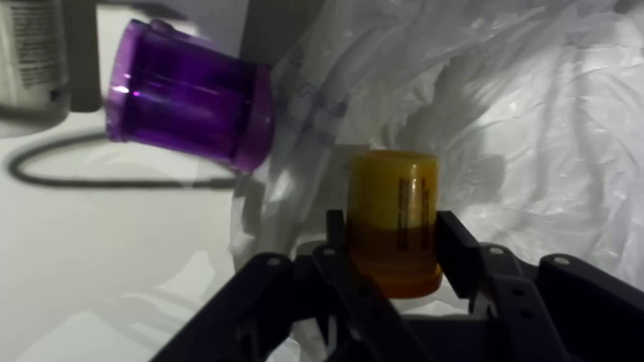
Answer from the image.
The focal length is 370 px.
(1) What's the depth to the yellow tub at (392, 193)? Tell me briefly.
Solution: Depth: 14.8 cm.
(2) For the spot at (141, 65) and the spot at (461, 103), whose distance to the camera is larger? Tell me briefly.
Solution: The spot at (461, 103) sits farther back.
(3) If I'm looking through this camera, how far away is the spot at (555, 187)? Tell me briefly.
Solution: It's about 22.5 cm away.
